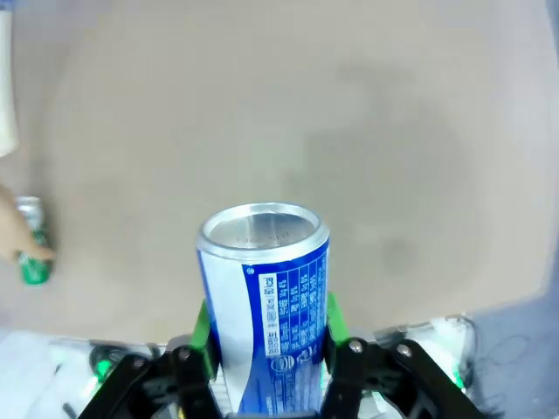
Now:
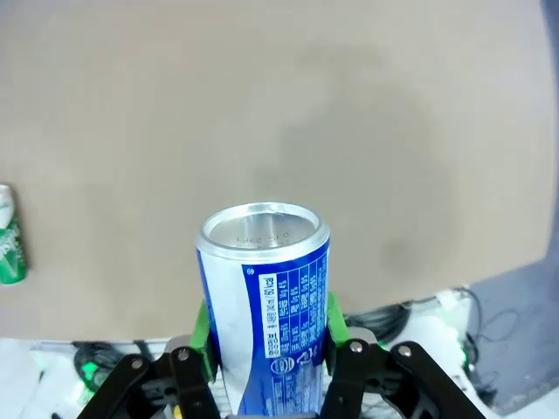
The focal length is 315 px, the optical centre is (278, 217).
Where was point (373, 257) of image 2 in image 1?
[362, 285]
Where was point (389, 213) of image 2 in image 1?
[378, 246]
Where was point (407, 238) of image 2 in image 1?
[395, 270]
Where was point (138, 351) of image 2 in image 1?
[148, 352]
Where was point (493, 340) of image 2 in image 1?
[500, 364]
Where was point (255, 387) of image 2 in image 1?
moved
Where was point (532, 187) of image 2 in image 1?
[525, 224]
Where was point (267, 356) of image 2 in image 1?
moved
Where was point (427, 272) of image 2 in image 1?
[415, 302]
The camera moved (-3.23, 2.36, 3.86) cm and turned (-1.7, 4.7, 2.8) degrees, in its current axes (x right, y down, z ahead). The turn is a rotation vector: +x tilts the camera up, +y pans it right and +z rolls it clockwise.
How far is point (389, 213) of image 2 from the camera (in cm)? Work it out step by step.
In image 1: (378, 246)
Lens distortion: small
With the camera's turn undone = (378, 246) rotated by (1.7, -4.7, -2.8) degrees = (351, 232)
Parallax in x = 351 − 389 = -38 px
Pixels from centre = 351 − 278 = 73 px
Depth = (focal length × move right − pixels from centre × move ahead) ÷ parallax = (315 × (-3.23) − 73 × 3.86) ÷ (-38) = (-1017.45 − 281.78) ÷ (-38) = -1299.23 ÷ (-38) = 34.2 cm
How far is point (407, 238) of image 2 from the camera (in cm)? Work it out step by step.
In image 1: (395, 270)
Lens distortion: too large to triangulate
Estimated depth ≈ 35.0 cm
